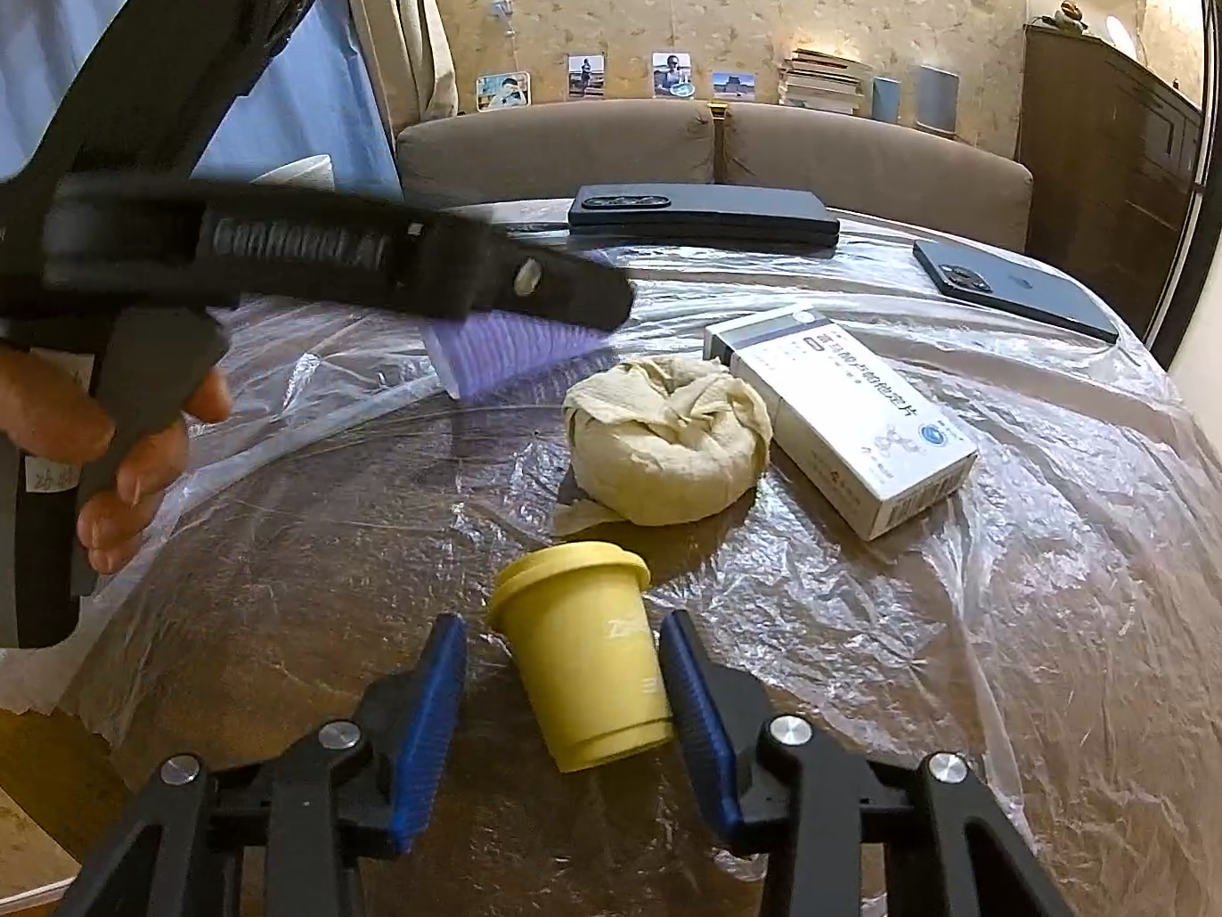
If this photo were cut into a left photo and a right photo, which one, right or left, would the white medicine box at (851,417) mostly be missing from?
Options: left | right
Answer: left
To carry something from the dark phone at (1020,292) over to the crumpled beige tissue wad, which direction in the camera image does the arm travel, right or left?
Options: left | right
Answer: left
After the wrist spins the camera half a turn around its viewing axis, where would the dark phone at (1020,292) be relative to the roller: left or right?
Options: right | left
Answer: left
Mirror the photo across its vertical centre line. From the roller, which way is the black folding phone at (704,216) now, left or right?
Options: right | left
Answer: left
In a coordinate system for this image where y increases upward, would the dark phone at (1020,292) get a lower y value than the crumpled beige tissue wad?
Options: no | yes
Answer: no
